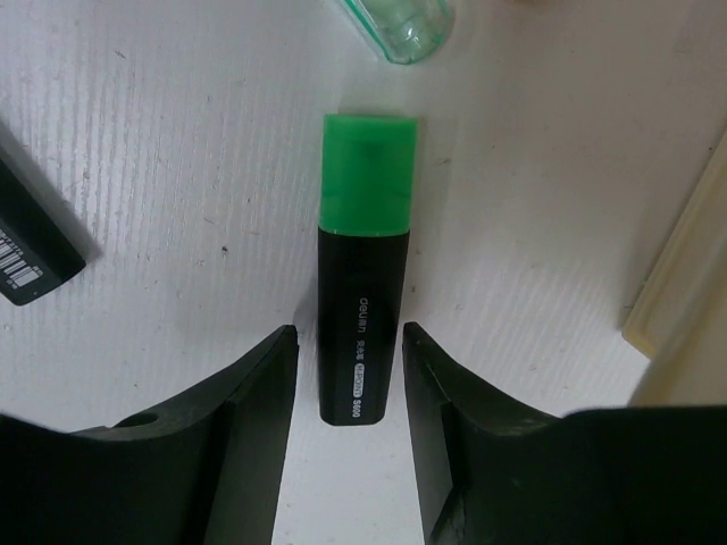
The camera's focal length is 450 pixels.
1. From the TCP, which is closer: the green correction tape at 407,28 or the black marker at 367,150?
the black marker
